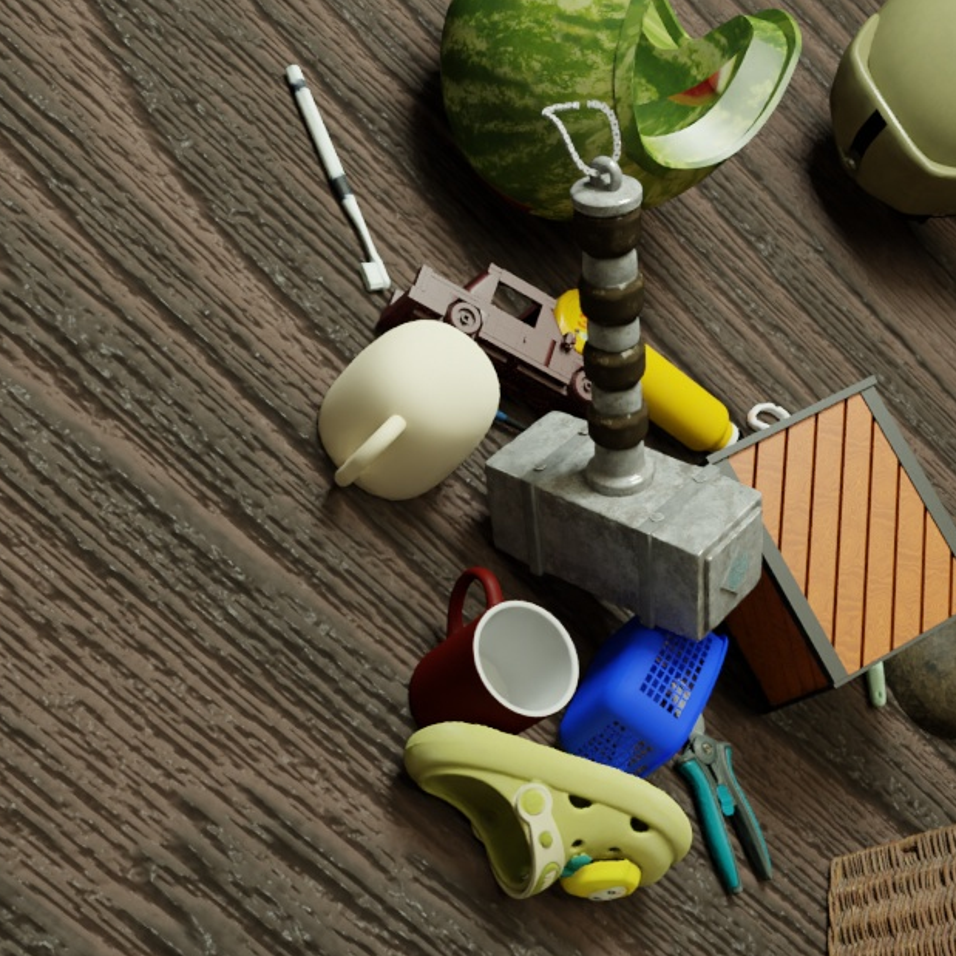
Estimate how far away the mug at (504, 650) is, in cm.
87.2
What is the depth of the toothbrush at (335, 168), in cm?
101.2
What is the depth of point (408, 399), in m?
0.857
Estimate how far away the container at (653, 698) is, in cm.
92.3
